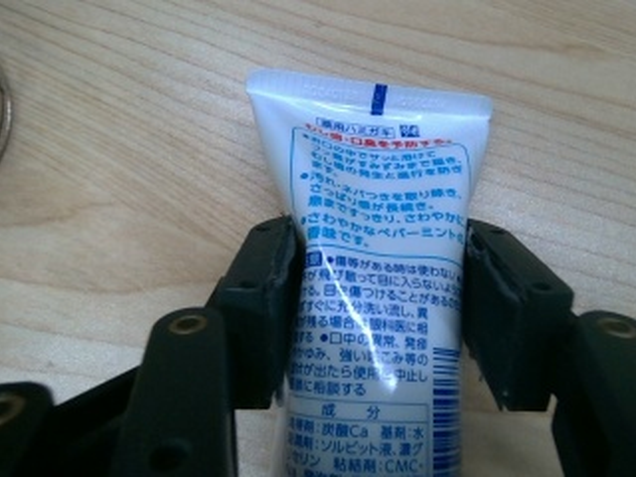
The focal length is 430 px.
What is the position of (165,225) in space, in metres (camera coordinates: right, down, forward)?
(-0.040, -0.003, 0.117)

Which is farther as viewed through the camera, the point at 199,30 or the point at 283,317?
the point at 199,30

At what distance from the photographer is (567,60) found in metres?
0.12

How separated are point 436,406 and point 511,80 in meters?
0.10

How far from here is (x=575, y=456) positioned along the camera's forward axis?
60mm

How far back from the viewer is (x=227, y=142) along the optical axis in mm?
121

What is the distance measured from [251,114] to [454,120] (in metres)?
0.06

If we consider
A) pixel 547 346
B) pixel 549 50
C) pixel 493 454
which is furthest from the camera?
pixel 549 50

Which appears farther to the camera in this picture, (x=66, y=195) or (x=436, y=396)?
(x=66, y=195)

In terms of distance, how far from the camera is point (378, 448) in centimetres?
6.8

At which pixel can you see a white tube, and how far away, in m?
(372, 239), 0.079 m

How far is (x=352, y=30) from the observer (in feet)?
0.41

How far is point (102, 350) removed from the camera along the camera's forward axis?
0.11 m

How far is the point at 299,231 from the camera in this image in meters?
0.09

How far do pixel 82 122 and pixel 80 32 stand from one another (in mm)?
29

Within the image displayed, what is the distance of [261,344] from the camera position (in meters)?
0.07

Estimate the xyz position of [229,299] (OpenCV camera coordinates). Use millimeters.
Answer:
(-14, 10, 69)
